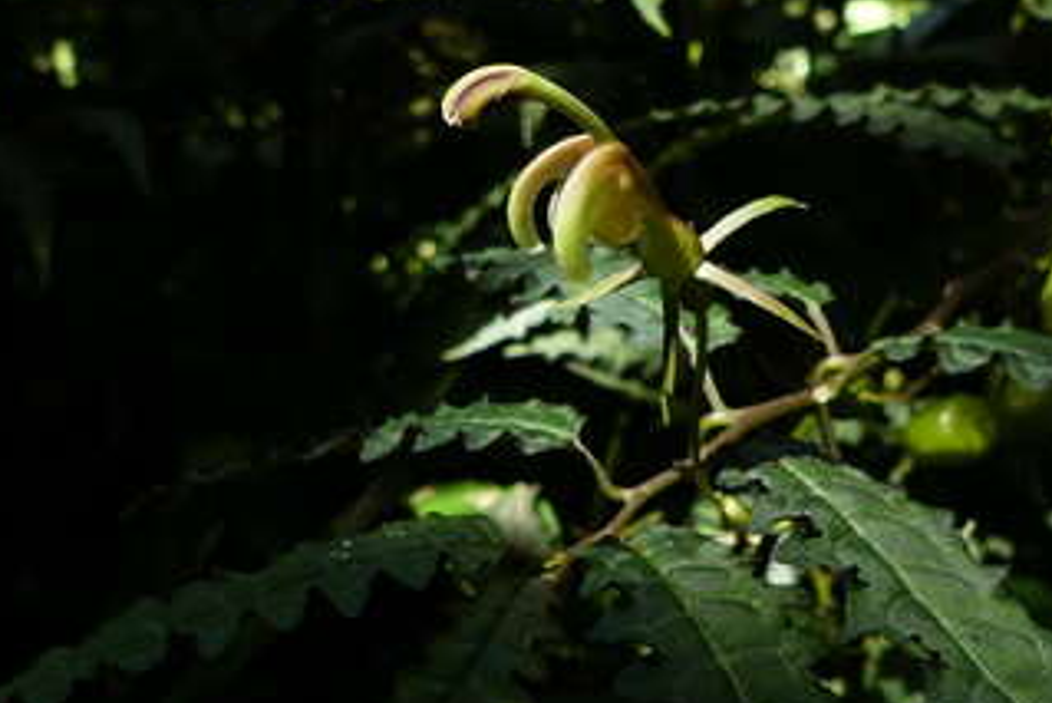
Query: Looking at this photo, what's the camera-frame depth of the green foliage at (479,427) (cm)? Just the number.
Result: 29.9
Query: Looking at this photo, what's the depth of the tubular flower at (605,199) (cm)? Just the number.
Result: 24.4
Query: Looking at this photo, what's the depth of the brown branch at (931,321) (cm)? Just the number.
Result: 32.6
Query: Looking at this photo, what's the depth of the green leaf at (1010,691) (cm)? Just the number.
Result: 23.8
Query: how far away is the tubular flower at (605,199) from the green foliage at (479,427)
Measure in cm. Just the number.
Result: 6.7
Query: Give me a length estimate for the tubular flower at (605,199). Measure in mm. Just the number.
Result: 58
